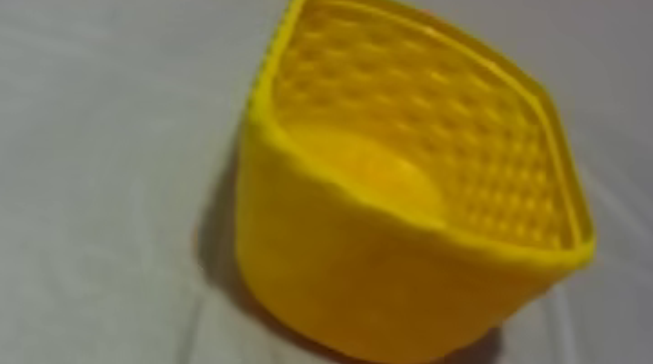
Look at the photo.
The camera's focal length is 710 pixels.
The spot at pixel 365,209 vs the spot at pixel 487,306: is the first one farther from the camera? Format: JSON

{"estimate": false}

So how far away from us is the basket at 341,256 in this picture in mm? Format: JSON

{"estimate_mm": 300}

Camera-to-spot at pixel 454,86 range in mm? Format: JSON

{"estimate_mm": 475}

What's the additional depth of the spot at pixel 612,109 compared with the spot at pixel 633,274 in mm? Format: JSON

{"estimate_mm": 178}

